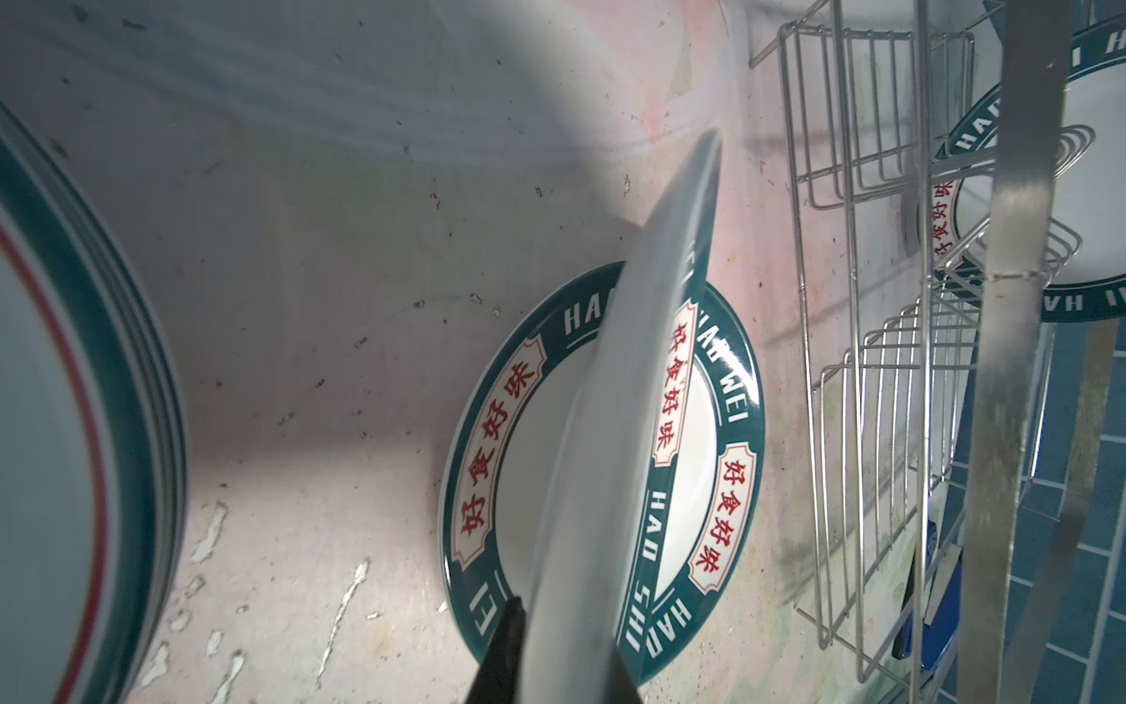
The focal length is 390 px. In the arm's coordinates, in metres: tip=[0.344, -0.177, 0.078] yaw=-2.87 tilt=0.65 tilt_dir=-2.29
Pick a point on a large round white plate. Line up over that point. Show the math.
Large round white plate: at (91, 436)
Spot straight below the gripper: (468, 529)
Offset right in the picture ≈ -0.077 m
Offset up in the picture ≈ 0.045 m
Picture right, in the arm's axes = (cos(yaw), sin(yaw)) = (cos(-2.87), sin(-2.87)) = (-0.963, -0.268)
Picture up, in the arm's axes = (-sin(yaw), cos(yaw)) = (0.268, -0.963)
Move = offset right × picture right + offset up × picture up = -0.077 × (-0.963, -0.268) + 0.045 × (0.268, -0.963) = (0.086, -0.023) m
Target = tip + move = (0.344, -0.177) + (0.086, -0.023) = (0.430, -0.200) m
Distance to move = √(0.086² + (-0.023)²) = 0.089 m
Lined up to begin with (within 0.02 m)? 0.089 ≥ 0.02, so no
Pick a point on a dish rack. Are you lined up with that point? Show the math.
Dish rack: at (862, 79)
Spot straight below the gripper: (468, 529)
Offset right in the picture ≈ 0.294 m
Offset up in the picture ≈ 0.222 m
Picture right, in the arm's axes = (cos(yaw), sin(yaw)) = (cos(-2.87), sin(-2.87)) = (-0.963, -0.268)
Picture up, in the arm's axes = (-sin(yaw), cos(yaw)) = (0.268, -0.963)
Move = offset right × picture right + offset up × picture up = 0.294 × (-0.963, -0.268) + 0.222 × (0.268, -0.963) = (-0.224, -0.293) m
Target = tip + move = (0.344, -0.177) + (-0.224, -0.293) = (0.120, -0.470) m
Distance to move = √((-0.224)² + (-0.293)²) = 0.369 m
Lined up (within 0.02 m)? 0.369 ≥ 0.02, so no
